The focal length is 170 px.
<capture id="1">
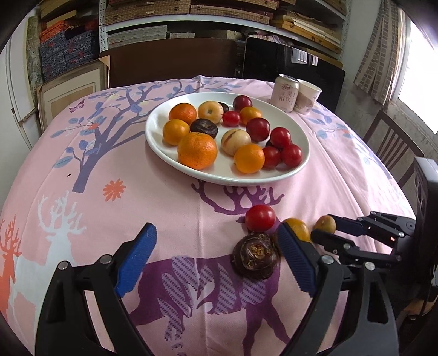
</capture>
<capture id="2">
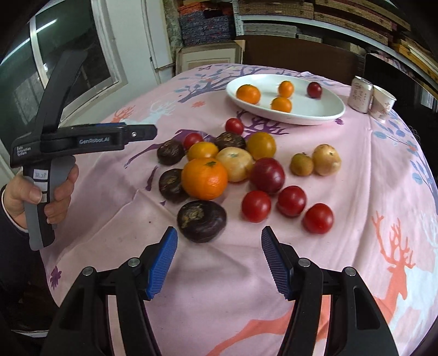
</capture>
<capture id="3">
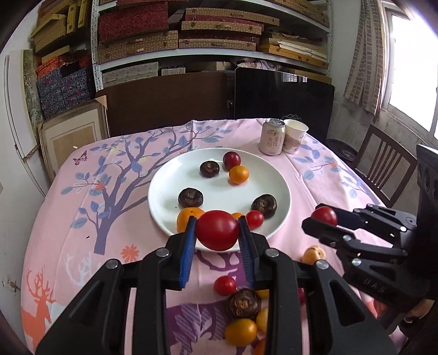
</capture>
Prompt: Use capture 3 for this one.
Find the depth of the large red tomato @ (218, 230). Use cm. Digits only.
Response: 10.5

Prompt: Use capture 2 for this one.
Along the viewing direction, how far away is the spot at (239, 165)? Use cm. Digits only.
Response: 17.6

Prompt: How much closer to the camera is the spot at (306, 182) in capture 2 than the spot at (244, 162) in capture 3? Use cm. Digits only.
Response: 19.3

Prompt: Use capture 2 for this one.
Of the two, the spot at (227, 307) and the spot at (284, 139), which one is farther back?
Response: spot at (284, 139)

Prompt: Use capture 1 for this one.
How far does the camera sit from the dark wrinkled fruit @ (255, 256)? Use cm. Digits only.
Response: 12.8

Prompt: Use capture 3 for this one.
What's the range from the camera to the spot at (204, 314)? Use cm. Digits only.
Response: 16.1

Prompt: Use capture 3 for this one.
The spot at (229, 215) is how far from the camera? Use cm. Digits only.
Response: 11.4

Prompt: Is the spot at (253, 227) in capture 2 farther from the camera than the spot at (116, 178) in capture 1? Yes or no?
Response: No.

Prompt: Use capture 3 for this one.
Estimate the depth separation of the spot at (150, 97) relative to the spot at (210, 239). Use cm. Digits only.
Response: 81.7

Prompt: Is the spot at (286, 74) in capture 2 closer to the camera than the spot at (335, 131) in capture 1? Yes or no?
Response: No.

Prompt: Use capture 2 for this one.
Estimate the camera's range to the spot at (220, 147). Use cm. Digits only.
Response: 21.3

